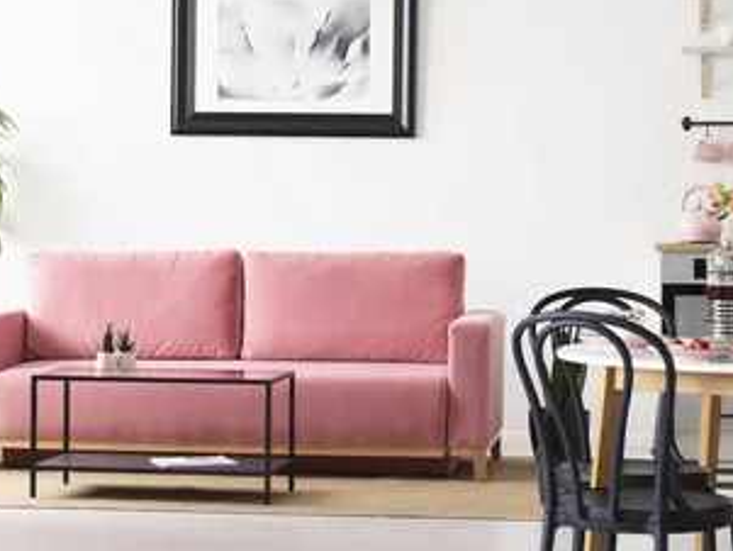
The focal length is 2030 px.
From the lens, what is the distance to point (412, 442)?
25.2 ft

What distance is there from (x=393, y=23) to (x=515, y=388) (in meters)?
1.67

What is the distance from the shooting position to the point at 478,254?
8868mm

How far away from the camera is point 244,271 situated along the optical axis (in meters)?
8.47

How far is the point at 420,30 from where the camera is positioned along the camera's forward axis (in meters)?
8.85

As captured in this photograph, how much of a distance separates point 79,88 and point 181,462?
2.46 meters

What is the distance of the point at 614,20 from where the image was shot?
879 centimetres

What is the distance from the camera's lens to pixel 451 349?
7709mm

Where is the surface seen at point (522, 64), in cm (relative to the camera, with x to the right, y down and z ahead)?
(67, -91, 882)

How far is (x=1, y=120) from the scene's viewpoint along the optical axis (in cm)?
873

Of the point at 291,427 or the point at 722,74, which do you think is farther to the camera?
the point at 722,74

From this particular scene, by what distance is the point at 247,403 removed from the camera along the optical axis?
7.69 metres

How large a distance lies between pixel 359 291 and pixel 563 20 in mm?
1530

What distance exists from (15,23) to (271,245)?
152 cm

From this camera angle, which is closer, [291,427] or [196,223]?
[291,427]

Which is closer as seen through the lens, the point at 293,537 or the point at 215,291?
the point at 293,537

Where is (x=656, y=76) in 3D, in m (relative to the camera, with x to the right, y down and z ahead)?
(1.23, -0.85, 8.78)

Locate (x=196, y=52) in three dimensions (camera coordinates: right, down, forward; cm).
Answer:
(-75, -98, 892)

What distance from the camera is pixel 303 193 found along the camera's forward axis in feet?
29.3

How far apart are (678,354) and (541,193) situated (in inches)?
174

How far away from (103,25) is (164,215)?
2.92 feet
